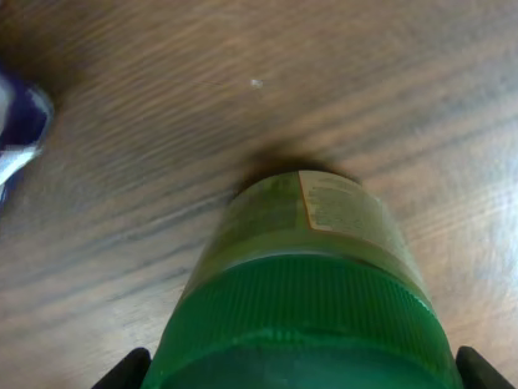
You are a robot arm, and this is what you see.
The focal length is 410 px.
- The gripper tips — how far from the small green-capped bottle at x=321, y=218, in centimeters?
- About 3.6 cm
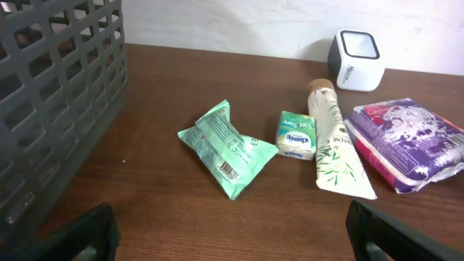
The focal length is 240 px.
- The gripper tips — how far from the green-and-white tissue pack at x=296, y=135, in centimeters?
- About 24.7 cm
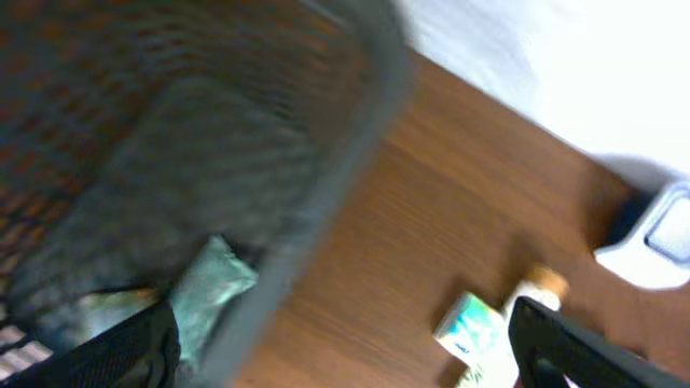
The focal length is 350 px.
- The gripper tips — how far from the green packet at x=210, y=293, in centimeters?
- About 30.8 cm
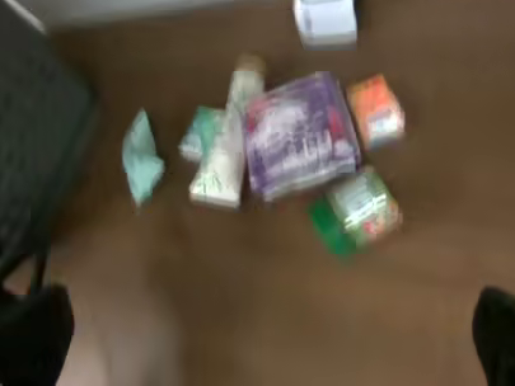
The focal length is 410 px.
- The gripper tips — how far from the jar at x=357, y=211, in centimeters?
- About 33.5 cm
